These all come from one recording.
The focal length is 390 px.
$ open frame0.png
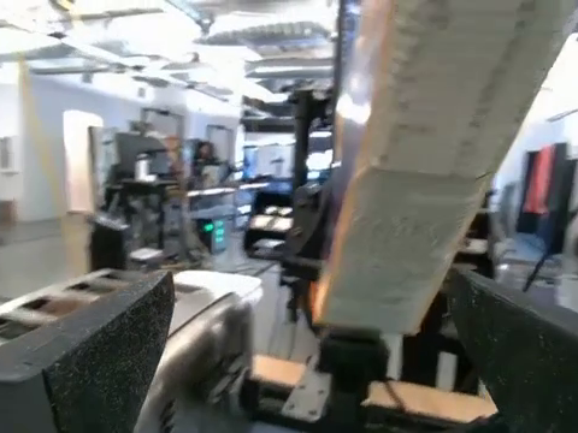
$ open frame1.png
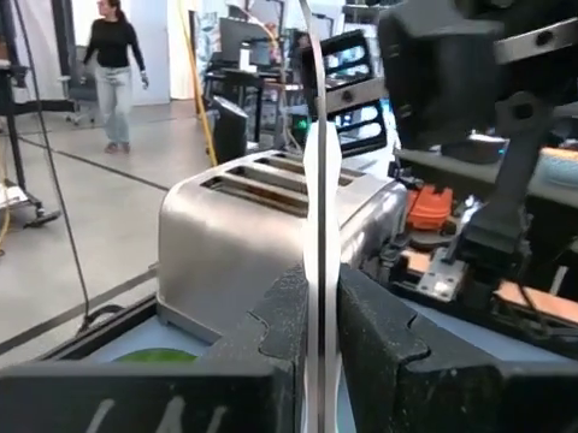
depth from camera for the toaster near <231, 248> 15.9 inches
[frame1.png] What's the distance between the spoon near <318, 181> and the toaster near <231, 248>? 12.0 inches
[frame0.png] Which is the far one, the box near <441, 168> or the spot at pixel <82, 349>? The box near <441, 168>
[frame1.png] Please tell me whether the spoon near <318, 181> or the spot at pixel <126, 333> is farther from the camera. The spot at pixel <126, 333>
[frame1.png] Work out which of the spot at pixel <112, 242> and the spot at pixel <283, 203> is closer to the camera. The spot at pixel <283, 203>
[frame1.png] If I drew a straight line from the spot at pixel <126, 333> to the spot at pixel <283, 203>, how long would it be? 10.2 inches
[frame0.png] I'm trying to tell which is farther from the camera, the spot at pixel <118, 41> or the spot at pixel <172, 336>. The spot at pixel <118, 41>
